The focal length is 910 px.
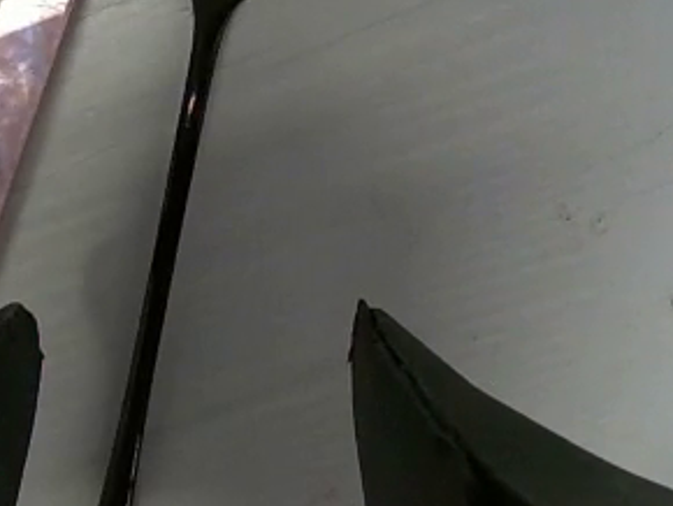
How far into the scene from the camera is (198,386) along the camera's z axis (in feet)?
0.583

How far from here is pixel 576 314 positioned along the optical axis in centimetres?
18.1

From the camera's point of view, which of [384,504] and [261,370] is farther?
[261,370]

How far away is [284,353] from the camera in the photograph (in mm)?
177

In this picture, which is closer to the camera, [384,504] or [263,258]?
[384,504]

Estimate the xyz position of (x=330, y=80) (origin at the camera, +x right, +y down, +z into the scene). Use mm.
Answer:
(-1, -30, 159)

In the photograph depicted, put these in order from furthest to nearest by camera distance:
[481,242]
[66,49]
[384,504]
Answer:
[481,242] → [66,49] → [384,504]

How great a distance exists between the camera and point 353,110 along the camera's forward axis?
0.162m

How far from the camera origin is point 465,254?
17.4 centimetres

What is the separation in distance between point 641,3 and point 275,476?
0.113 m

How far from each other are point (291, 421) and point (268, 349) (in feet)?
0.055

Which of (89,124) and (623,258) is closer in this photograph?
(89,124)

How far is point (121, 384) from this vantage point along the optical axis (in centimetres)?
17.6

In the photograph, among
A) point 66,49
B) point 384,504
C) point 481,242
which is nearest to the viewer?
point 384,504

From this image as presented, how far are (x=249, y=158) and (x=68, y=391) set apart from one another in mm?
59

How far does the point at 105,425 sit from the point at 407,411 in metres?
0.091

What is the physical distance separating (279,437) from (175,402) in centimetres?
2.2

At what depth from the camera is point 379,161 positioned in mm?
166

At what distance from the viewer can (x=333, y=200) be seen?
0.167 m

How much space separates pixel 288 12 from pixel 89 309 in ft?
0.218

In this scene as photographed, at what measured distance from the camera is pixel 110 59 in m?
0.153

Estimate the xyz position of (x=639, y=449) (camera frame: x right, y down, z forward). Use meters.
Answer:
(0.061, 0.040, 0.194)

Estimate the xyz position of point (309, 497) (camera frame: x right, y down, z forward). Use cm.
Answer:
(-0.6, 5.1, 19.0)
